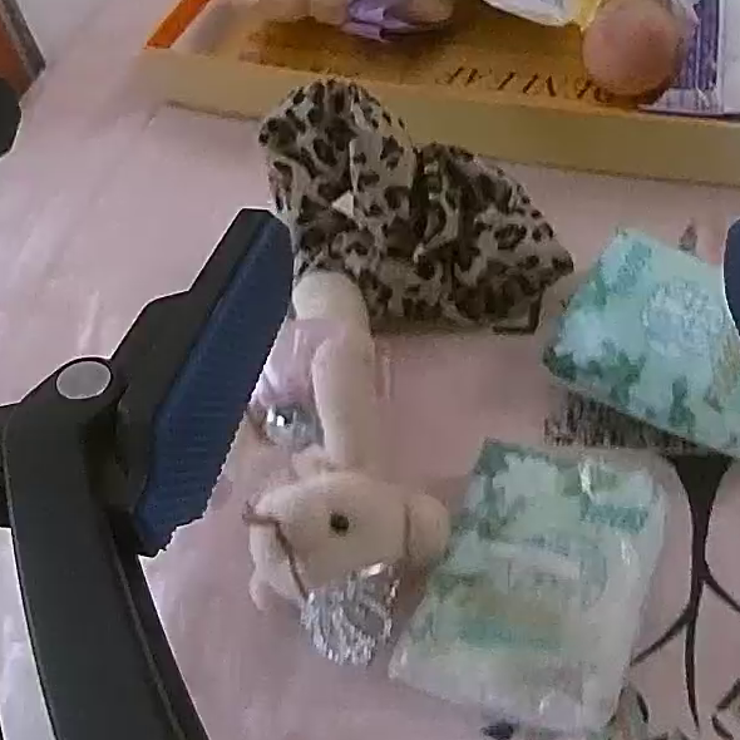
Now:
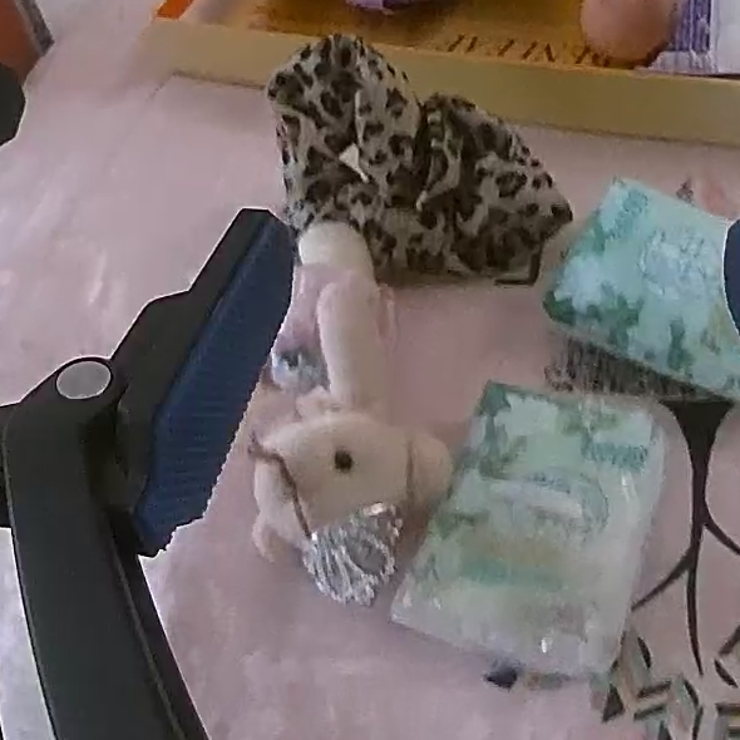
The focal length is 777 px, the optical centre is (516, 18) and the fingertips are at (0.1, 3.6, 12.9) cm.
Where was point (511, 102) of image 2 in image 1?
[511, 142]
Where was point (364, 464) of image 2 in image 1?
[360, 526]
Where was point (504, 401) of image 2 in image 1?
[503, 462]
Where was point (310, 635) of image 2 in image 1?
[309, 687]
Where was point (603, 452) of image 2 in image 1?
[603, 514]
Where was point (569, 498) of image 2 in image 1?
[567, 561]
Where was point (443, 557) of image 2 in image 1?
[440, 618]
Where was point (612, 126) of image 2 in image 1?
[615, 166]
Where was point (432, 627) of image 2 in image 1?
[429, 685]
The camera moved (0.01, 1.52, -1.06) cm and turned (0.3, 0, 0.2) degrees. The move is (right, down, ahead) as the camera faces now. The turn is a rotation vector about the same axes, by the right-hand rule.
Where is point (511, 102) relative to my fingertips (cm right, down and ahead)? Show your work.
Same point in image 1: (511, 142)
Lens distortion: small
With the camera's turn undone = (511, 142) rotated by (-0.3, 0, -0.2) degrees = (511, 146)
Disparity in y = 146 - 102 = 44 px
Pixels from centre = 146 - 18 = 128 px
Depth = (focal length * move down - pixels from centre * move ahead) / disparity = (777 * 1.52 - 128 * (-1.06)) / 44 = (1181.04 - (-135.68)) / 44 = 1316.72 / 44 = 29.9 cm
Right of the camera = (x - centre x) * depth / focal length = (511 - 516) * 29.9 / 777 = -0.2 cm
Down from the camera = (y - centre y) * depth / focal length = (102 - 18) * 29.9 / 777 = 3.2 cm
From the fingertips = (right, down, depth) - fingertips = (-0.2, 3.2, 29.9) - (0.1, 3.6, 12.9) = (-0.3, -0.4, 17.0) cm
Would closing now pinch that exact spot? no
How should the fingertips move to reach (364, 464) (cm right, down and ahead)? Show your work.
Same point in image 1: (360, 526)
Lens distortion: too large to triangulate
Depth by eye ≈ 17.6 cm
Right of the camera ≈ -4.0 cm
Down from the camera ≈ 11.7 cm
From the fingertips = (right, down, depth) - fingertips = (-4.0, 11.7, 17.6) - (0.1, 3.6, 12.9) = (-4.1, 8.1, 4.7) cm
Would closing now pinch that exact spot? no
